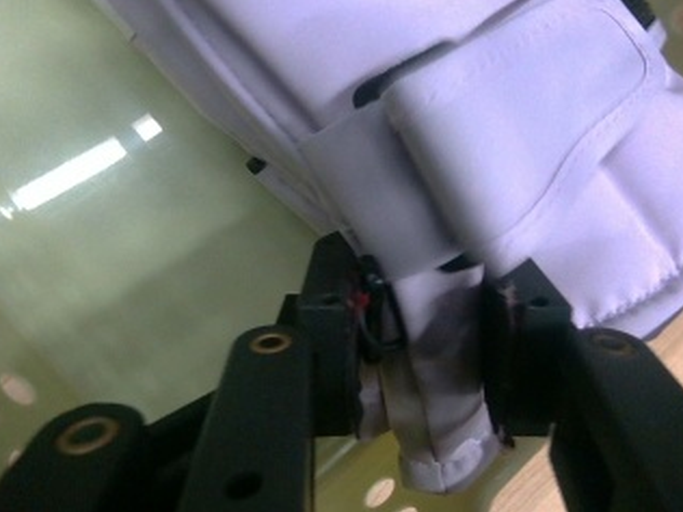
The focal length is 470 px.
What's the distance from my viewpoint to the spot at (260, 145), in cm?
approx. 8.8 centimetres
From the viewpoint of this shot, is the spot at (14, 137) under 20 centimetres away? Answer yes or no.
yes
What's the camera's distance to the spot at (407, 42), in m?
approx. 0.071 metres
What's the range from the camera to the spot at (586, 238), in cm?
approx. 8.6 centimetres
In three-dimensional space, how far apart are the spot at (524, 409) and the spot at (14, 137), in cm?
approx. 13.8 centimetres
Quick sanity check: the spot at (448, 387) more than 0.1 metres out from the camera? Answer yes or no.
no
